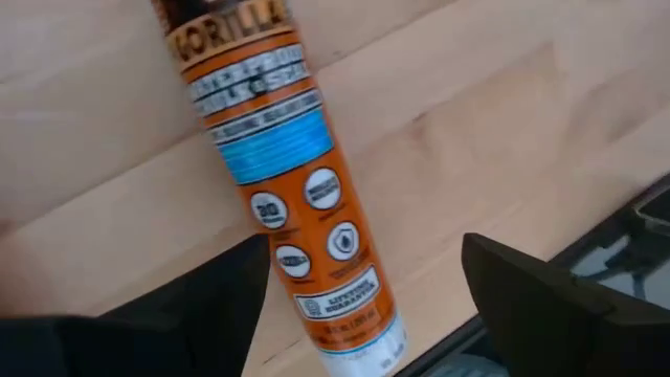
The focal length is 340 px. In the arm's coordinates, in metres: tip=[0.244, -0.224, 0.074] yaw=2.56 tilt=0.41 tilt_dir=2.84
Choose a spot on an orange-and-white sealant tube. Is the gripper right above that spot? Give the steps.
Orange-and-white sealant tube: pixel (233, 40)
Where the gripper would land: (335, 224)
Error right in the picture ≈ -0.034 m
Error up in the picture ≈ 0.068 m
Picture right, in the arm's axes = (cos(yaw), sin(yaw)) = (cos(2.56), sin(2.56)) = (-0.836, 0.549)
Picture up, in the arm's axes = (-sin(yaw), cos(yaw)) = (-0.549, -0.836)
Move = error right × picture right + error up × picture up = -0.034 × (-0.836, 0.549) + 0.068 × (-0.549, -0.836) = (-0.009, -0.076) m
New position = tip + move = (0.244, -0.224) + (-0.009, -0.076) = (0.235, -0.300) m
Length of the move = √((-0.009)² + (-0.076)²) = 0.077 m
Lined up (within 0.02 m)? 0.077 ≥ 0.02, so no
